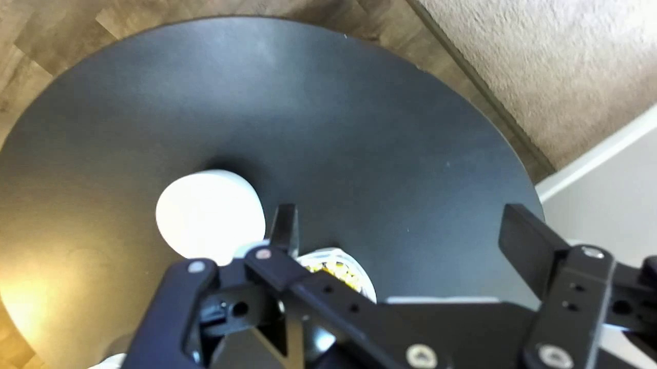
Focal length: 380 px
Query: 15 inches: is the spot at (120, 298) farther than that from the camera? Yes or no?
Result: Yes.
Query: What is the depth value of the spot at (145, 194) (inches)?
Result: Roughly 26.3 inches from the viewpoint.
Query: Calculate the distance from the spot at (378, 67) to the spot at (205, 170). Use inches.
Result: Just about 13.1 inches.
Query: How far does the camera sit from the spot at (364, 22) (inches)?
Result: About 53.3 inches.
